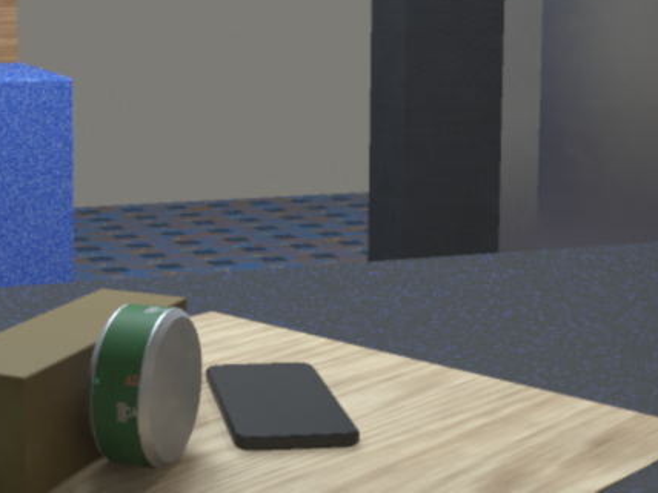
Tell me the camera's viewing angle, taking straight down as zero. 79°.
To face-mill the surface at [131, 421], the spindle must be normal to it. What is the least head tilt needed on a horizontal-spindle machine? 8°.
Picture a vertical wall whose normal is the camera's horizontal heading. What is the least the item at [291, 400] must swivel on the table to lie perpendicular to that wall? 12°.
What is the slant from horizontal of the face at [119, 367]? 62°.
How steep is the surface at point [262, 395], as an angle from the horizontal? 0°.
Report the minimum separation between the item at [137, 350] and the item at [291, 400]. 0.024 meters.
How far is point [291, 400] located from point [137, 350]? 0.158 meters.
